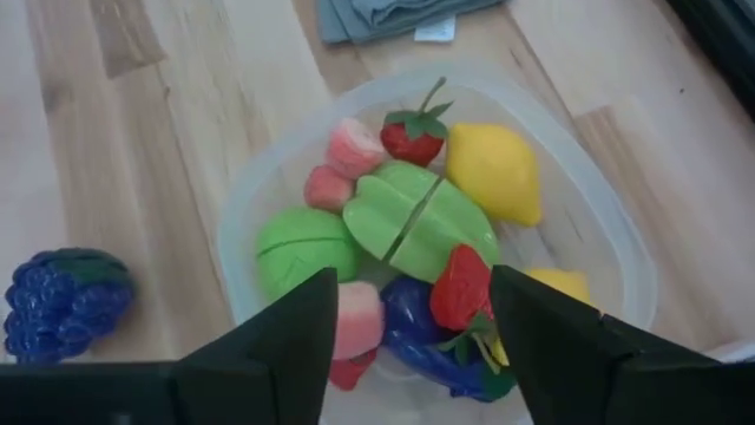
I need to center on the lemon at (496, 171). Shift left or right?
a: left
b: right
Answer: b
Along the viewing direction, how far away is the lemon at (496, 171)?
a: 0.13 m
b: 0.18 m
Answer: b
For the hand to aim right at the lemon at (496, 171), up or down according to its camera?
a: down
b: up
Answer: b
